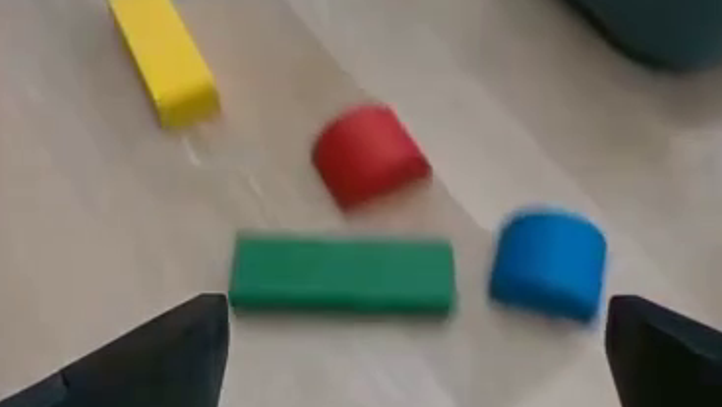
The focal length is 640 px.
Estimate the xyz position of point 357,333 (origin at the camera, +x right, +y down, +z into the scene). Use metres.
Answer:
(-0.001, 0.043, 0.212)

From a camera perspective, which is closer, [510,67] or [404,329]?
[404,329]

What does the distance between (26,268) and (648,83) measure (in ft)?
0.860

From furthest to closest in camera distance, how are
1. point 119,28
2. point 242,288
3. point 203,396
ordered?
point 119,28
point 242,288
point 203,396

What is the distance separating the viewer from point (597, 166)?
255 mm

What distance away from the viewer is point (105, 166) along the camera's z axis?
0.798 ft

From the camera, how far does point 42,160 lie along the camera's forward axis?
24.3cm

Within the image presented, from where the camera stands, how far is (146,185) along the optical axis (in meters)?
0.239

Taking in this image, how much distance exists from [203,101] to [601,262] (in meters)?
0.160

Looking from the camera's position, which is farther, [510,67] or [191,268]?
[510,67]

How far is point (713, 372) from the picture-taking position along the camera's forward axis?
7.8cm

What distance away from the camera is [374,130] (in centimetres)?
23.3

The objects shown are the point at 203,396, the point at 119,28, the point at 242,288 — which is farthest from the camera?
the point at 119,28

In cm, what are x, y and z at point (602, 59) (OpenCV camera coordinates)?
(10.9, -6.5, 28.7)

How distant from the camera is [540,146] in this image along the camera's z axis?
25.9 cm

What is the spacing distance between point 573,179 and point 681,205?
0.139 ft

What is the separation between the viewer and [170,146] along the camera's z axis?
0.250m

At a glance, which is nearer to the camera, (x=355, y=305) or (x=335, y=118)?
(x=355, y=305)

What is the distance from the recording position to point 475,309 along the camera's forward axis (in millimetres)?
219

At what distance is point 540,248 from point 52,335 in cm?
16.3

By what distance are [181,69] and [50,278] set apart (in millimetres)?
93

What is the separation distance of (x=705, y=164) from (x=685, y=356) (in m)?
0.204

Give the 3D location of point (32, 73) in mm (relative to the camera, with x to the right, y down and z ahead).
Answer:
(-139, -55, 266)
